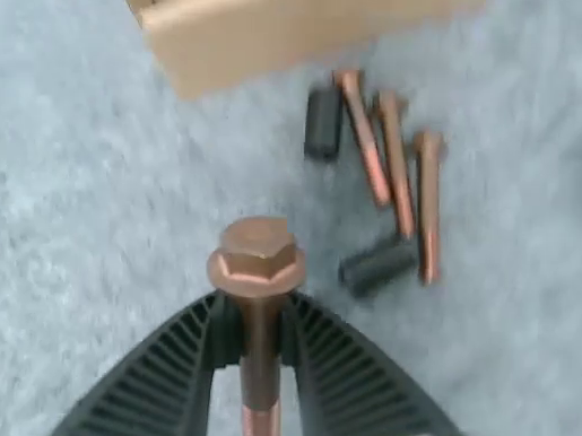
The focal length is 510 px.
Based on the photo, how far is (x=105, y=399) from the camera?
8.8cm

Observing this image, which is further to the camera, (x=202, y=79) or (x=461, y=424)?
(x=202, y=79)

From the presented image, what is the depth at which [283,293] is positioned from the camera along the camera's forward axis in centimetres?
11.2

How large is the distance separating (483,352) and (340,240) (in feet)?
0.280

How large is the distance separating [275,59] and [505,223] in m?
0.146

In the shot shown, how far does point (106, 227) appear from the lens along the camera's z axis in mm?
266

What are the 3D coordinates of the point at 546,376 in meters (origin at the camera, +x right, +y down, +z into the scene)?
(0.118, 0.074, 0.239)

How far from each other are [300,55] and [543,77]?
132mm

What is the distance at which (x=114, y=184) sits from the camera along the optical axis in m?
0.273

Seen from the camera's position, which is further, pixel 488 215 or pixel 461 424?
pixel 488 215

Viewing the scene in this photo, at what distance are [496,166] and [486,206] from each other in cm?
2.2

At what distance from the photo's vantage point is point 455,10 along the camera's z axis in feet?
0.926

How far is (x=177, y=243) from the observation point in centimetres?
26.3

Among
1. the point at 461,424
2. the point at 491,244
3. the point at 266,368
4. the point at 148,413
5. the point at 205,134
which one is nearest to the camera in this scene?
the point at 148,413

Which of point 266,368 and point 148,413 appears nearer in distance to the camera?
point 148,413

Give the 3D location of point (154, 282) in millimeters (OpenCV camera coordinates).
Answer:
(-69, 33, 258)

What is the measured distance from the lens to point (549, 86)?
276 millimetres

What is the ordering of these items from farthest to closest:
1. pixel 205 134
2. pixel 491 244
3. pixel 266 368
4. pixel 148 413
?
1. pixel 205 134
2. pixel 491 244
3. pixel 266 368
4. pixel 148 413

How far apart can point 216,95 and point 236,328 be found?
0.196 metres

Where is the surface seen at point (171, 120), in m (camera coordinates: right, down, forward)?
(-0.066, -0.054, 0.282)

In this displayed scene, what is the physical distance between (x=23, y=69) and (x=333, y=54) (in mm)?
179

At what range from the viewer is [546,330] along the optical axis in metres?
0.245

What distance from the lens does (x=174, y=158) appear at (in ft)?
0.903
